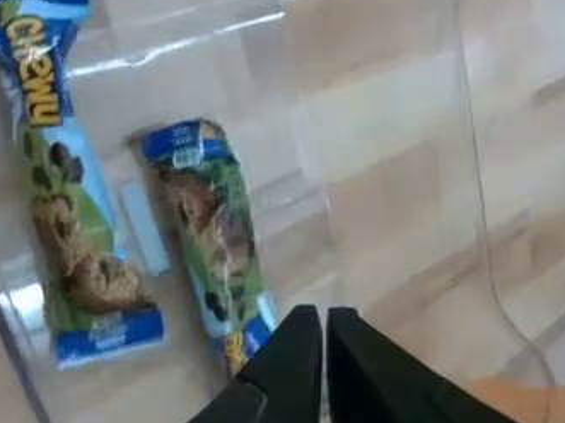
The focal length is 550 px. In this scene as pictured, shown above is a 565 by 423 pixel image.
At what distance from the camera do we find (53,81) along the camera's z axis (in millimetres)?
170

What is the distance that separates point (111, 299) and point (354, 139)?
0.489 ft

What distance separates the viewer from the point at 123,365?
0.728 ft

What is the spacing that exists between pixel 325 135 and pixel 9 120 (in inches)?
5.56

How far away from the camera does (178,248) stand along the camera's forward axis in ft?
0.74

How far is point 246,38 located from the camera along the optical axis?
0.24m

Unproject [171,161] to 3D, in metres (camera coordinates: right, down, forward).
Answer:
(-0.041, -0.019, 0.206)

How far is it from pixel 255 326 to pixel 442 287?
0.15m

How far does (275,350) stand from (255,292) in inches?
5.70

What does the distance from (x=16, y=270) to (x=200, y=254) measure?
0.07m

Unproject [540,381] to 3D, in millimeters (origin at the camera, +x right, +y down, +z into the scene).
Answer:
(196, 129, 416)

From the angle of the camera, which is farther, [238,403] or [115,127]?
[115,127]

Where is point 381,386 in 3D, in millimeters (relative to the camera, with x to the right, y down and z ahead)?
(13, 23, 71)

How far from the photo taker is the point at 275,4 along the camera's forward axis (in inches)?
9.74

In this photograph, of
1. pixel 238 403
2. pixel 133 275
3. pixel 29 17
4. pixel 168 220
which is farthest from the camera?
pixel 168 220

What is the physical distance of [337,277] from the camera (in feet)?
0.94

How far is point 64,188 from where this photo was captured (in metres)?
0.17

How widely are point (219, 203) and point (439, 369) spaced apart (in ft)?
0.68

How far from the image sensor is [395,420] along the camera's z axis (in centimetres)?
6.3

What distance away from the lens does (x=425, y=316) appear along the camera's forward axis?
0.33m

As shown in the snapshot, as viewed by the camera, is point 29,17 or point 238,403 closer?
point 238,403

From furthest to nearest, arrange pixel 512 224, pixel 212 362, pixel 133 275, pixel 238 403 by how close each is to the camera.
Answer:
pixel 512 224, pixel 212 362, pixel 133 275, pixel 238 403

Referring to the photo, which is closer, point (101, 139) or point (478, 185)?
point (101, 139)
